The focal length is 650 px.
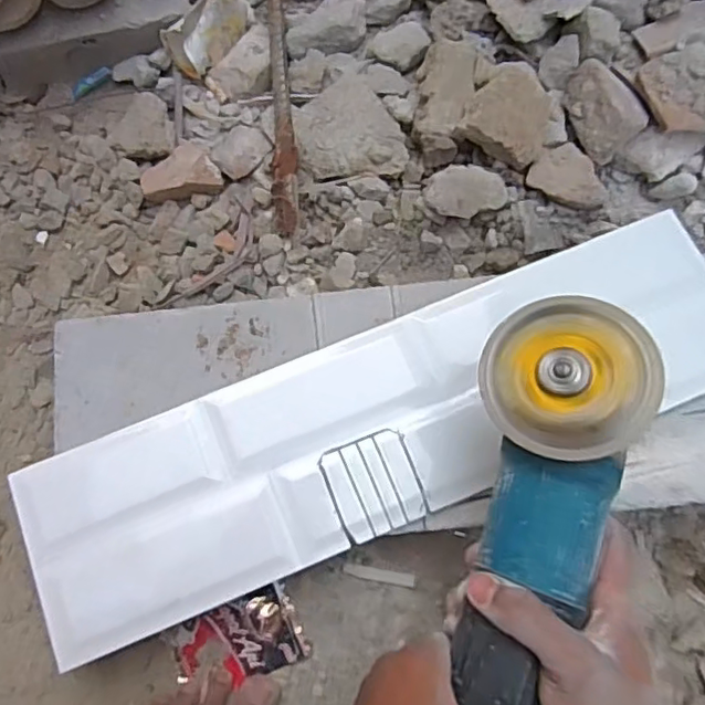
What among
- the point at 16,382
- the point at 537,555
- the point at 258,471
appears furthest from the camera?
the point at 16,382

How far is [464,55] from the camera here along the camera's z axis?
1.981 feet

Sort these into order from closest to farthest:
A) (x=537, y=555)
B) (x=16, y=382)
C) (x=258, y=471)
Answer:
1. (x=537, y=555)
2. (x=258, y=471)
3. (x=16, y=382)

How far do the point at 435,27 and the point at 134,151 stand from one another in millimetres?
340

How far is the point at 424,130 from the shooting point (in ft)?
1.988

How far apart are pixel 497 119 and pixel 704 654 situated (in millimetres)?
482

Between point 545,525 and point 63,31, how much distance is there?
25.85 inches

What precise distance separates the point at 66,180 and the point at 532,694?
607 mm

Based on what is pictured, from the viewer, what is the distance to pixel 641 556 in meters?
0.637

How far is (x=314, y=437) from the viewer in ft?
1.727

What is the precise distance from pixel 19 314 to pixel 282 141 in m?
0.313

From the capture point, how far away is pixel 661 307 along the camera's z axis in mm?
581

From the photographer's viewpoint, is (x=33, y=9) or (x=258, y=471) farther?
(x=33, y=9)

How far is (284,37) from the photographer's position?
0.657 m

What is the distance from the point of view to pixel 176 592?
1.645 ft

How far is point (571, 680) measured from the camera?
1.219ft

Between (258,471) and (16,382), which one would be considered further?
(16,382)

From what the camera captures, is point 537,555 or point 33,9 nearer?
point 537,555

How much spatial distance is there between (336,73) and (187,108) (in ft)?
0.545

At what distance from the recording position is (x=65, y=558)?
1.600 ft

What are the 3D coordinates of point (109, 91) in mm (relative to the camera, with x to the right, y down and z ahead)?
(-287, -308, 692)

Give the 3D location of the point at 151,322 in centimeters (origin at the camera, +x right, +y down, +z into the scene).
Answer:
(-17.4, -2.9, 53.2)

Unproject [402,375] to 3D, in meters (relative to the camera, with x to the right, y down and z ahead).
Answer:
(0.035, 0.013, 0.542)
